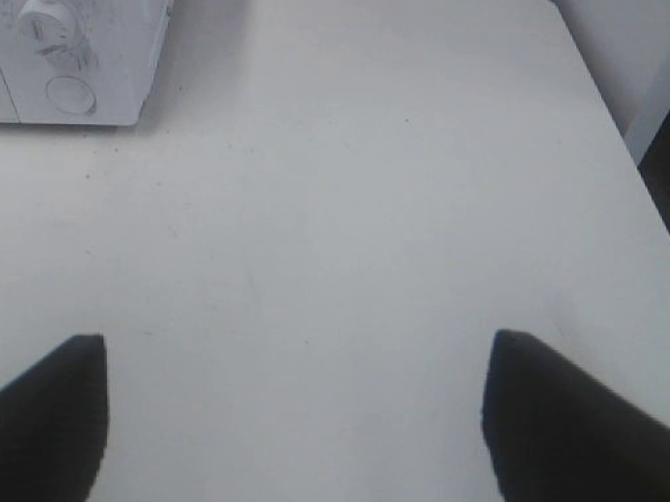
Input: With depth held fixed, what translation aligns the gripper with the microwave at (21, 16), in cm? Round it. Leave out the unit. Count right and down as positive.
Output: -17, -3
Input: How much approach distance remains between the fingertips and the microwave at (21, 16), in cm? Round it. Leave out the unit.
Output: 35
